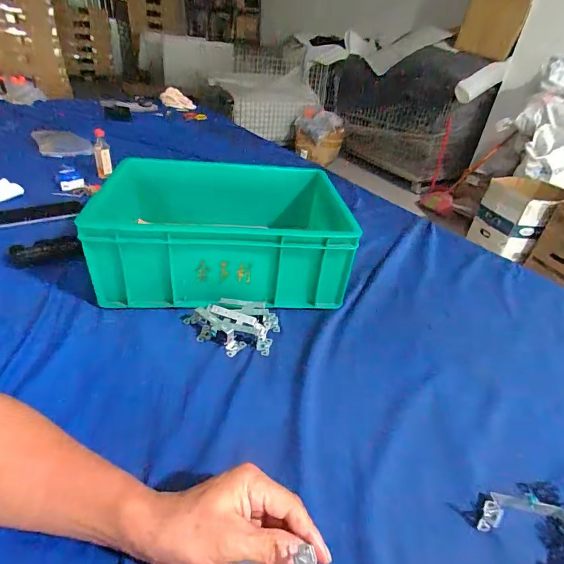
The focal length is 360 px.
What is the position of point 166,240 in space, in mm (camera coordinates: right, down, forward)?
(-157, -56, 490)

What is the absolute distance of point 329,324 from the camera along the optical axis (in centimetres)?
59.3

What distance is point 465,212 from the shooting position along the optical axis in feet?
8.43

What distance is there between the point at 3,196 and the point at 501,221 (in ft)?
7.45

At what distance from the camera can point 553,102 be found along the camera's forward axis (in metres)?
2.19

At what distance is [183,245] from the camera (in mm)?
502

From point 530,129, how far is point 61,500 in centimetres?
284.2

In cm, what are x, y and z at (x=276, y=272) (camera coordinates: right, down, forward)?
(-0.9, -1.4, 55.5)

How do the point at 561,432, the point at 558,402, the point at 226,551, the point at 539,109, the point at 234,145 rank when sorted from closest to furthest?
the point at 226,551 < the point at 561,432 < the point at 558,402 < the point at 234,145 < the point at 539,109

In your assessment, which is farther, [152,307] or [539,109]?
[539,109]

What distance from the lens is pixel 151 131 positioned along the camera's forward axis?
4.869 feet

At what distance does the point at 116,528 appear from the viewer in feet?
0.92

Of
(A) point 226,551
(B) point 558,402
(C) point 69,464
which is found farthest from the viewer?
(B) point 558,402

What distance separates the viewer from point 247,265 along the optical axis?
1.775 ft

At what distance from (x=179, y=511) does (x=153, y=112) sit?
157.9 centimetres

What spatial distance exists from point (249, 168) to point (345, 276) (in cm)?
30.5

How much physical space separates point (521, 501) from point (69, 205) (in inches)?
35.32

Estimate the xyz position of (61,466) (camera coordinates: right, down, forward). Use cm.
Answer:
(-18.4, 15.4, 30.1)

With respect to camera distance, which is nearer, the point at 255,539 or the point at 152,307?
the point at 255,539

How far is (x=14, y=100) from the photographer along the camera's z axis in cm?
146.1

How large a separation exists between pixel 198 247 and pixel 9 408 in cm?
27.6

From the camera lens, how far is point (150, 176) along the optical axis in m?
0.69

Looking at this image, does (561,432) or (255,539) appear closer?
(255,539)
